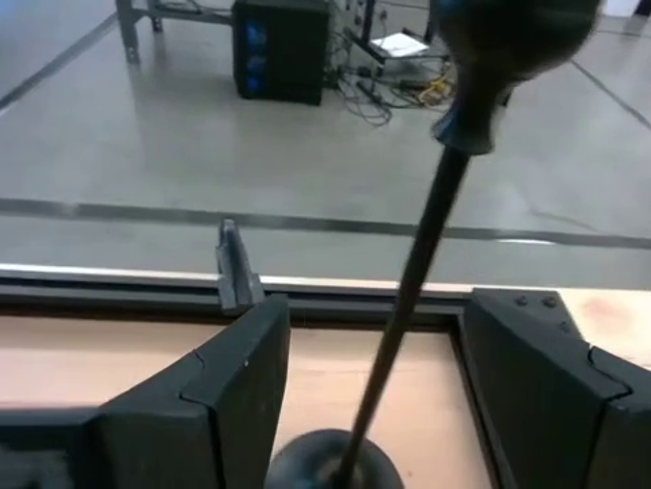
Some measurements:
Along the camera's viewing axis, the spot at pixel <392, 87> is 2.60 m out.
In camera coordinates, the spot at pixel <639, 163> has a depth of 2.14 m.
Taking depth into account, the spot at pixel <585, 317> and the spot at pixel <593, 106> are 2.92 m apart.
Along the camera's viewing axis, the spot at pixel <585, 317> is 0.30 m out.
